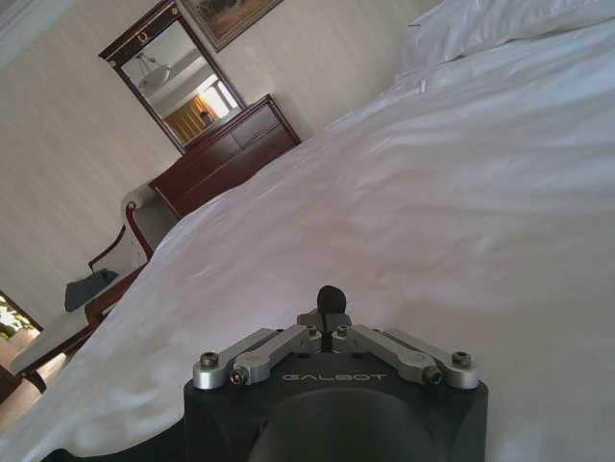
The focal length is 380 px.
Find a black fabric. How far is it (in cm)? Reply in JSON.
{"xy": [80, 291], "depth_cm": 329.9}
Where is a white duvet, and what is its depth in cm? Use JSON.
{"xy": [454, 202], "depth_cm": 34.9}
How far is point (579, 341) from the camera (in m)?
0.18
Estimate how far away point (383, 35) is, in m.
3.01
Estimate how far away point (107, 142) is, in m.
3.23
